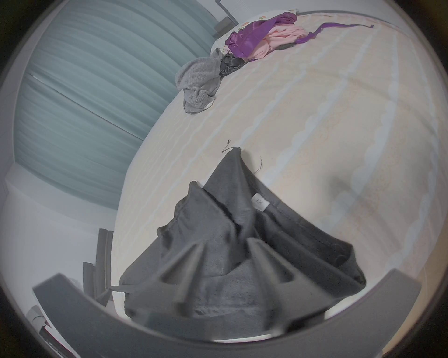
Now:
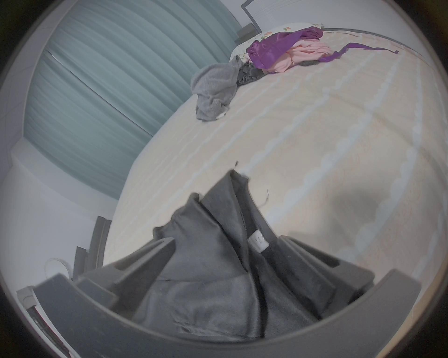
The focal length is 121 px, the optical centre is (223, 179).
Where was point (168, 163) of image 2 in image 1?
[163, 159]
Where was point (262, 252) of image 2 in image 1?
[264, 210]
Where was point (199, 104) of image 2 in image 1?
[186, 98]
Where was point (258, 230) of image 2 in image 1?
[258, 193]
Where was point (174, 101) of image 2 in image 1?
[160, 103]
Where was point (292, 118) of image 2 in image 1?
[274, 94]
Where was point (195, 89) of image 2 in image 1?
[180, 85]
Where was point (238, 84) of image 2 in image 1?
[221, 75]
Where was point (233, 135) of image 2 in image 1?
[222, 119]
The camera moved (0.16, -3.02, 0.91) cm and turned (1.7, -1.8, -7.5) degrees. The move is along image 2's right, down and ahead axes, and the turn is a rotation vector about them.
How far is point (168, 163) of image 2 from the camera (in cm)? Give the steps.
Match in image 1: (163, 159)
Lens distortion: too large to triangulate
Depth by eye ≈ 38.1 cm
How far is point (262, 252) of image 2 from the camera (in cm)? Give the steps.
Match in image 1: (264, 210)
Lens distortion: too large to triangulate
Depth by eye ≈ 10.8 cm
